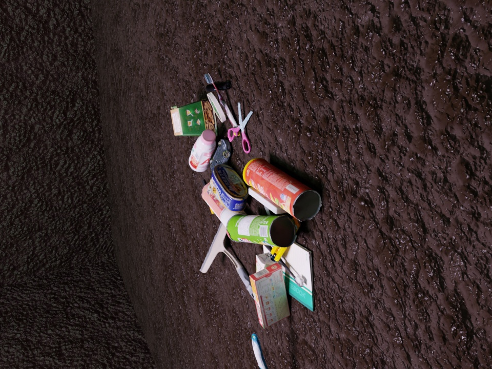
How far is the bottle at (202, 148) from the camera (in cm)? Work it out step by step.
Edge pixels: (211, 130), (194, 171)
Physical size across the view ≈ 12.9 cm
Size in the image = √((211 − 194)² + (171 − 130)²) = 44 px
Focal length ≈ 470 px
Depth = focal length × physical size ÷ size in the image = 470 × 12.9 ÷ 44 = 137.8 cm
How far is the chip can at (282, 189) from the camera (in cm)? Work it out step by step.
Edge pixels: (244, 166), (318, 212)
Physical size across the view ≈ 18.8 cm
Size in the image = √((318 − 244)² + (212 − 166)²) = 87 px
Depth = focal length × physical size ÷ size in the image = 470 × 18.8 ÷ 87 = 101.6 cm
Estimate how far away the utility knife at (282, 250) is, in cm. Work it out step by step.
Edge pixels: (297, 219), (272, 260)
Physical size across the view ≈ 10.8 cm
Size in the image = √((297 − 272)² + (260 − 219)²) = 48 px
Depth = focal length × physical size ÷ size in the image = 470 × 10.8 ÷ 48 = 105.8 cm
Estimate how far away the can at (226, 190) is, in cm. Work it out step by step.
Edge pixels: (212, 170), (245, 206)
Physical size across the view ≈ 13.2 cm
Size in the image = √((245 − 212)² + (206 − 170)²) = 49 px
Depth = focal length × physical size ÷ size in the image = 470 × 13.2 ÷ 49 = 126.6 cm
